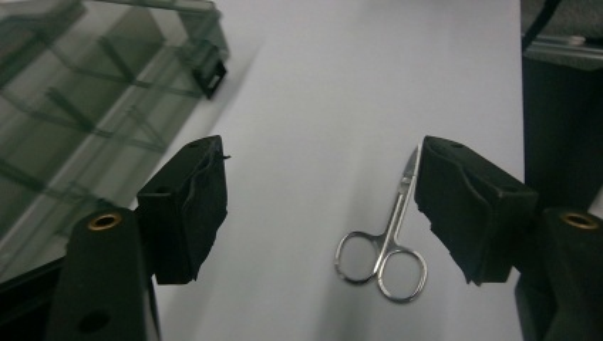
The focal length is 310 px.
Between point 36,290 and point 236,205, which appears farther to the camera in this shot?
point 236,205

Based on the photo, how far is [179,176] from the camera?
80 mm

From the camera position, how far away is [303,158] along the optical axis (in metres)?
0.18

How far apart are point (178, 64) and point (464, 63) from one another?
187 millimetres

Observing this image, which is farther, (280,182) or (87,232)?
(280,182)

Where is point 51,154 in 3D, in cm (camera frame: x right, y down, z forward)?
(-15.7, -1.0, 19.2)

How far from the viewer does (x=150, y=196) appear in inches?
2.83

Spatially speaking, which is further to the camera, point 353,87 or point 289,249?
point 353,87

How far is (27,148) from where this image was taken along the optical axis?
0.585ft

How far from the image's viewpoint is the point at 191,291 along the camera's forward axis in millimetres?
150

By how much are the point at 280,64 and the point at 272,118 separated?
0.05 m

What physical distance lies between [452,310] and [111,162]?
0.585ft

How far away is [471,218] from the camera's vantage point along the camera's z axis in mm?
81

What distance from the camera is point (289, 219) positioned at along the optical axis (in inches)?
6.47

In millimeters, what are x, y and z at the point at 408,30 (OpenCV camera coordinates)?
(81, -106, 233)

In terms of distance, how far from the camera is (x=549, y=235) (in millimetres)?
65

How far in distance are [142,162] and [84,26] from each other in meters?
0.16

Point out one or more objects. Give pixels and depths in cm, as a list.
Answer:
- scissors (384, 242): 15.2 cm
